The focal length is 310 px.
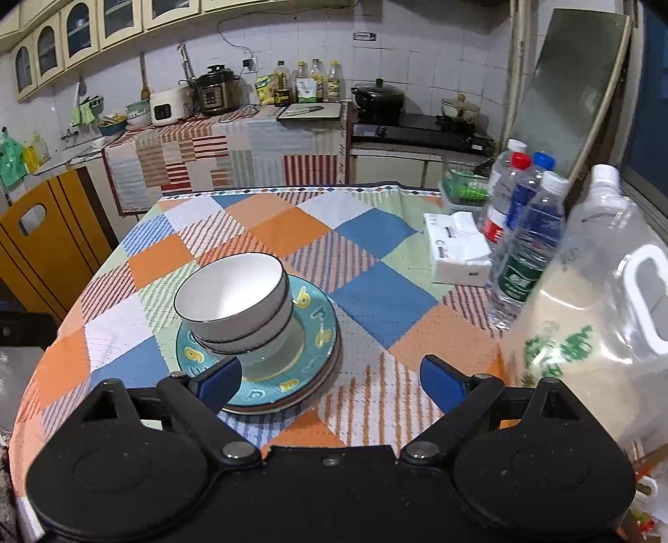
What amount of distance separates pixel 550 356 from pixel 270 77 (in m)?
1.73

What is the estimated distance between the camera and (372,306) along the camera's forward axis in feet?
1.44

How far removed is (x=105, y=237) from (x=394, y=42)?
5.161 ft

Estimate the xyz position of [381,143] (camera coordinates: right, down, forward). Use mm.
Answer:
(235, -670, 1298)

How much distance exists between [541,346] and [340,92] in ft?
5.38

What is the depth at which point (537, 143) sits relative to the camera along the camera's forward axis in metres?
0.76

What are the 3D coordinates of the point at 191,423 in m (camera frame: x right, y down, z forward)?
(-0.033, 0.032, 0.065)

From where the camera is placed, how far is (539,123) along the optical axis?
2.415 feet

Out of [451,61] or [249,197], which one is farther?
[451,61]

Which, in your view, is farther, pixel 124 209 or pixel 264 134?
pixel 124 209

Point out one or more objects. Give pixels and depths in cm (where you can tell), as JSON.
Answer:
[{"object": "clear handled rice jug", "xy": [606, 318]}, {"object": "tissue pack", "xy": [457, 251], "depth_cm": 44.1}]

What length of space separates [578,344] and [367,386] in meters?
0.23

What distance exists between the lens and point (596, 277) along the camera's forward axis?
20.7 centimetres

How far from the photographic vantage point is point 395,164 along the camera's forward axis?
4.313ft

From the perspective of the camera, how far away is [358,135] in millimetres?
1287

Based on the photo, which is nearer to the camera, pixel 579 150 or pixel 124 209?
pixel 579 150

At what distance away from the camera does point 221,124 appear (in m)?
1.21

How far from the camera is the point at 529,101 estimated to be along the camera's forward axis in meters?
0.77
